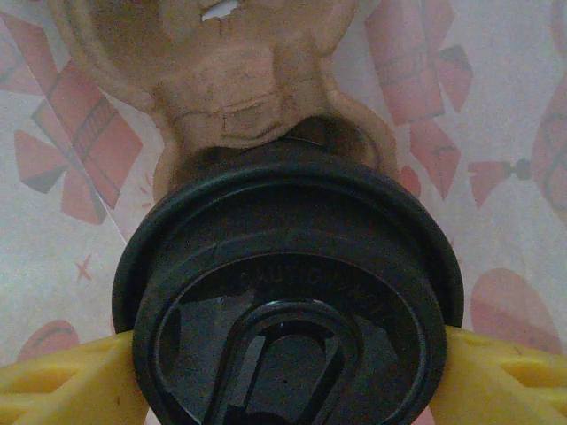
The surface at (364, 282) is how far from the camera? ~69 millimetres
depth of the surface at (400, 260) ~69 millimetres
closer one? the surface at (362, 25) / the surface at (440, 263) the surface at (440, 263)
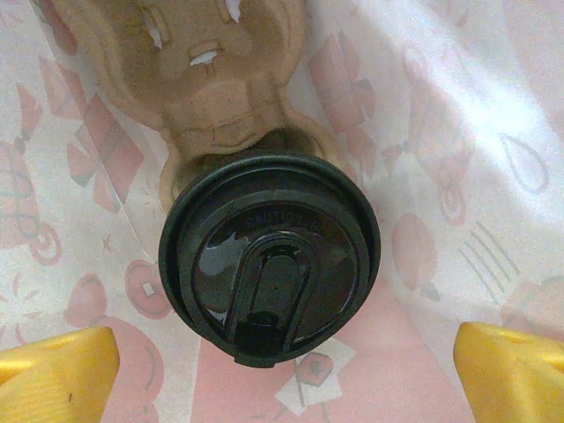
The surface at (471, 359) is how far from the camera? ~87 millimetres
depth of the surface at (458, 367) ~94 millimetres
